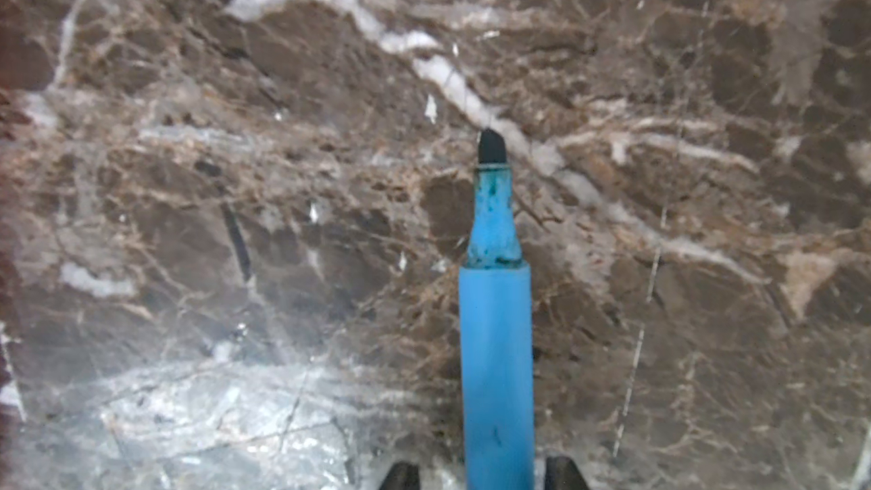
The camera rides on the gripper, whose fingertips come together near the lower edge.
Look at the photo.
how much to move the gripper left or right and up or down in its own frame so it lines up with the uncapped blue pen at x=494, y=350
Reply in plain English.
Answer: The sideways and vertical offset from the gripper's axis to the uncapped blue pen at x=494, y=350 is 0.002m right and 0.026m up.
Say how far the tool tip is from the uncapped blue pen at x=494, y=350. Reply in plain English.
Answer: The uncapped blue pen at x=494, y=350 sits 0.028m from the gripper's fingertips.
